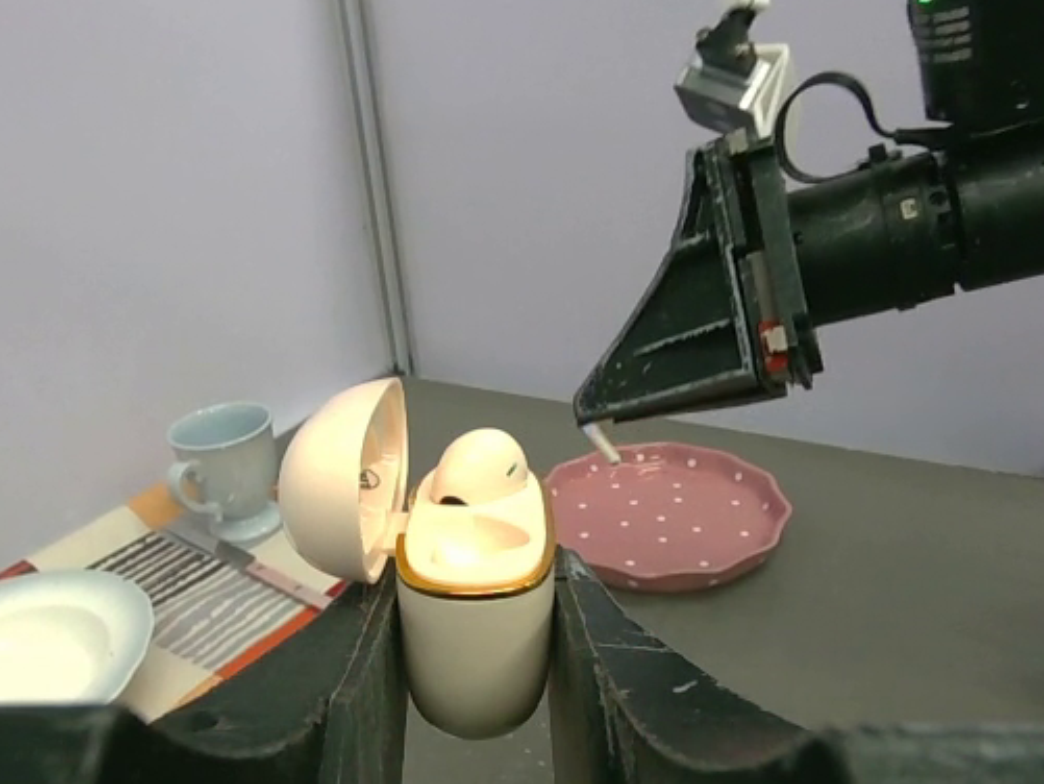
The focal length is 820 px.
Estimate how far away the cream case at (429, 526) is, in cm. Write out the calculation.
Actual span ≈ 5.2 cm
Edges: (332, 398), (544, 677)
Apparent span = √((544 - 332)² + (677 - 398)²) = 350 px
Depth = focal length × actual span / apparent span = 820 × 5.2 / 350 = 12.2 cm
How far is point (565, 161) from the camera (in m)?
0.82
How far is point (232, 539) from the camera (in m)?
0.68
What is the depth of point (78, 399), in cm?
70.1
